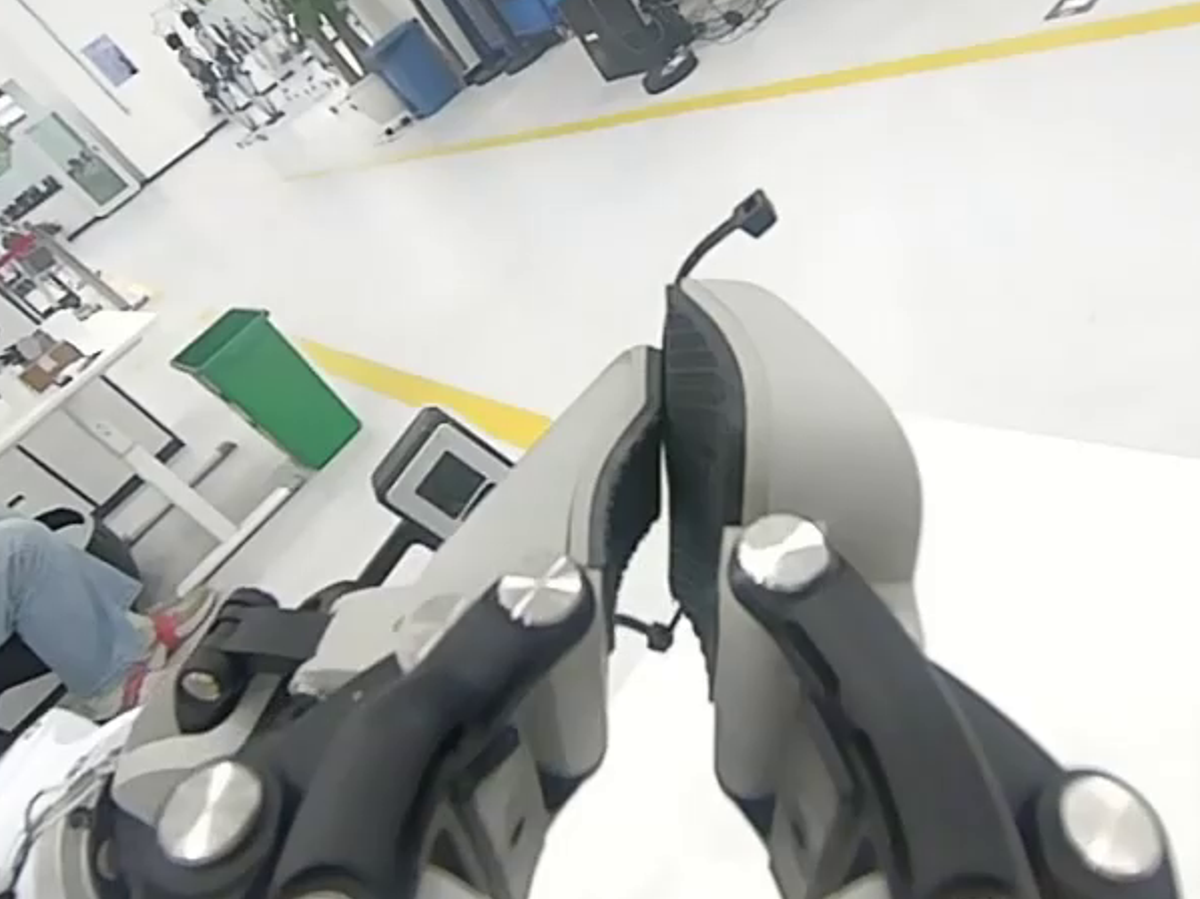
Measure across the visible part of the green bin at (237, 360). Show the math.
True size ~ 49.3 cm
Opposite edges: (209, 327), (330, 458)
Size in pixels = sqrt((330 - 209)**2 + (458 - 327)**2) = 178 px
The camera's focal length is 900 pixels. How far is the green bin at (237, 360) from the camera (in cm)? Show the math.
Depth = focal length * true size / size in pixels = 900 * 49.3 / 178 = 249.3 cm
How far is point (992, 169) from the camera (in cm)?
195.9
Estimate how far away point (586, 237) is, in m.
2.893
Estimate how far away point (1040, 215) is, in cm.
175.0
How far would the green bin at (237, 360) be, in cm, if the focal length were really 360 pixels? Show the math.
Depth = focal length * true size / size in pixels = 360 * 49.3 / 178 = 99.7 cm
